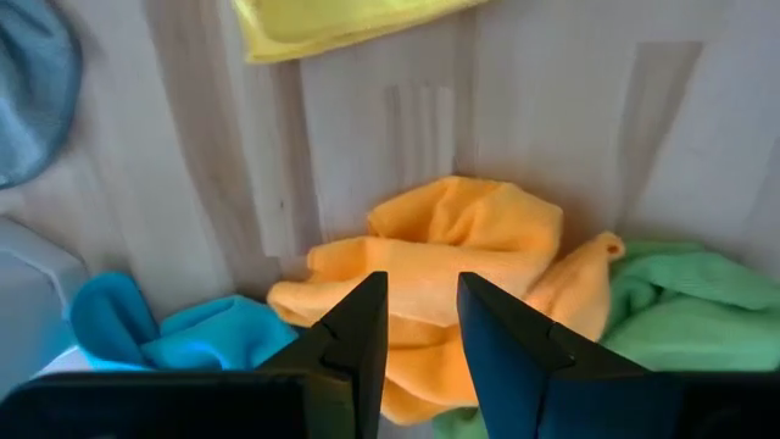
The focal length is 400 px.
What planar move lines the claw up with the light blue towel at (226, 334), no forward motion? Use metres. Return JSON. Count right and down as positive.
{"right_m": -0.130, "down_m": 0.116}

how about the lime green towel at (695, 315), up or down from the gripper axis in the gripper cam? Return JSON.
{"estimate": "down"}

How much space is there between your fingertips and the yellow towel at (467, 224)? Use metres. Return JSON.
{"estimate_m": 0.113}

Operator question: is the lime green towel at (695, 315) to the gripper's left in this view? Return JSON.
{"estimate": false}

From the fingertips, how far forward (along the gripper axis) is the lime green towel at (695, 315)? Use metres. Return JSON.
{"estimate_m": 0.104}

